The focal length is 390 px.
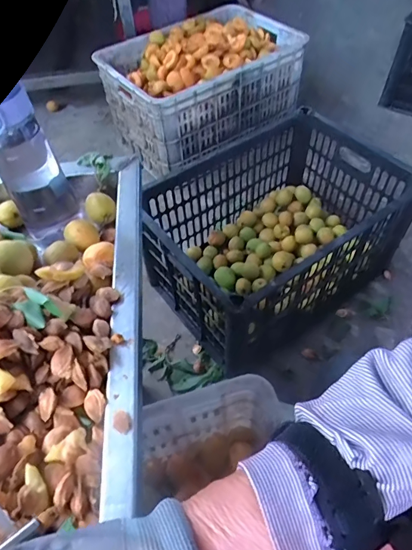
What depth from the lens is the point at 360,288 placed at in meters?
0.965

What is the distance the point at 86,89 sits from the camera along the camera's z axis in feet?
4.843

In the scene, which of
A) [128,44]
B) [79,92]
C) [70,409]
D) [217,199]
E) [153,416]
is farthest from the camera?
[79,92]

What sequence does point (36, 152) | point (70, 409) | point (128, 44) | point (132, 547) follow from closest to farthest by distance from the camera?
point (132, 547), point (70, 409), point (36, 152), point (128, 44)

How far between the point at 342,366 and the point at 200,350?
0.308 m

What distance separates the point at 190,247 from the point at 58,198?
549mm

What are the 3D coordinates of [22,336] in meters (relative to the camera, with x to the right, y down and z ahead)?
(-0.151, 0.051, 0.327)

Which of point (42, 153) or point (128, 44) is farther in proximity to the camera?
point (128, 44)

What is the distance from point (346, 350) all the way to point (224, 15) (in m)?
1.201

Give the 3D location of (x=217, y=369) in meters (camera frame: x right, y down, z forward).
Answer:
(0.025, 0.198, 0.828)

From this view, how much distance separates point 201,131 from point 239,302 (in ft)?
2.302

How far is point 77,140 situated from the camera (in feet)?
4.843

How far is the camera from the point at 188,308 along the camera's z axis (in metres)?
0.860

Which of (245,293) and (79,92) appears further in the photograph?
(79,92)

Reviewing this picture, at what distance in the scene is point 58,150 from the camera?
149.1 cm

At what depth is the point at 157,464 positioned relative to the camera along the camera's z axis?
623 mm

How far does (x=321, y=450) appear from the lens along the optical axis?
9.23 inches

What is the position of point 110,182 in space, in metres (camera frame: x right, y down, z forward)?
(-0.126, -0.121, 0.518)

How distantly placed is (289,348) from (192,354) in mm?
209

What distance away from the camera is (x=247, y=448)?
60.9 centimetres

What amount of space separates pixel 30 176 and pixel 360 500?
16.21 inches

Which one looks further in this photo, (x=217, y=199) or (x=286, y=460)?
(x=217, y=199)

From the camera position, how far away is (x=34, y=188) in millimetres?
431
